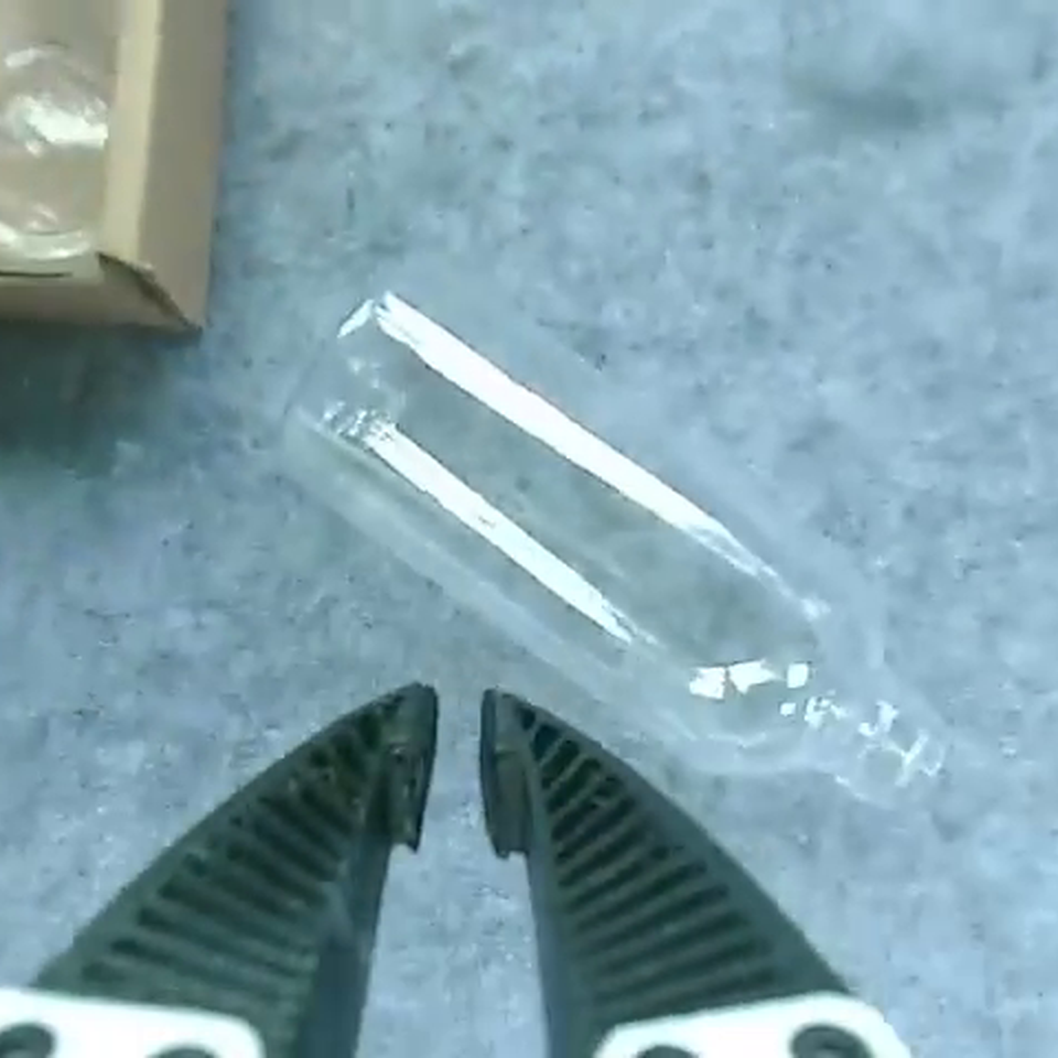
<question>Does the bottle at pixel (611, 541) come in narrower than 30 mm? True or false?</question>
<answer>False.</answer>
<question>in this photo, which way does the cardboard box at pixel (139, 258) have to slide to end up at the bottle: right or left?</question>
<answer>right</answer>
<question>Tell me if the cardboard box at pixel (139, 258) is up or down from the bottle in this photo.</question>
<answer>up</answer>
